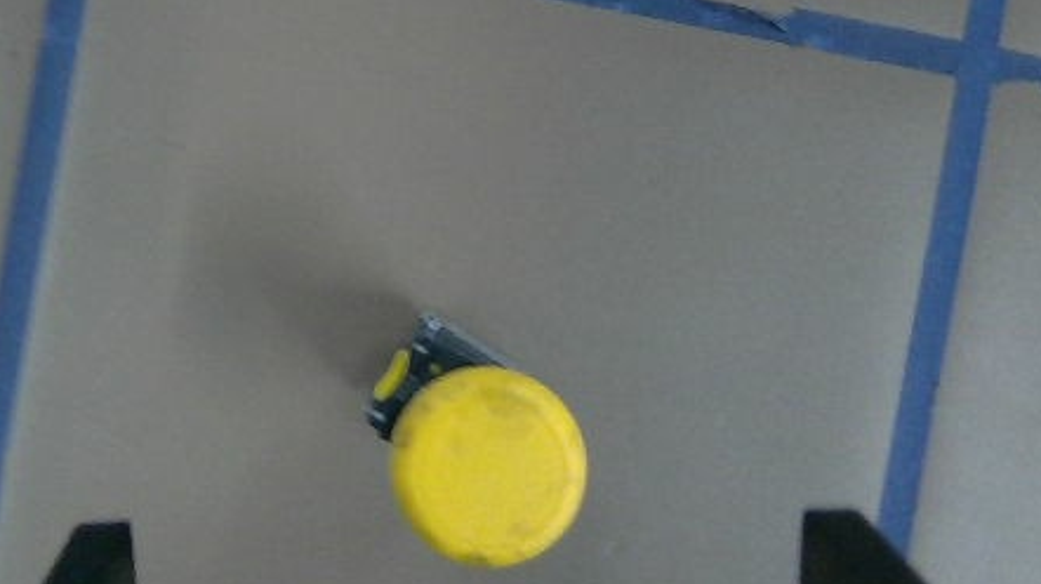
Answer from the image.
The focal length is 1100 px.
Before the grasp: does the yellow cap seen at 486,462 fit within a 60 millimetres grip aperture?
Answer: Yep
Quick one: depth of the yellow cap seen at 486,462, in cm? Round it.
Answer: About 22 centimetres from the camera.
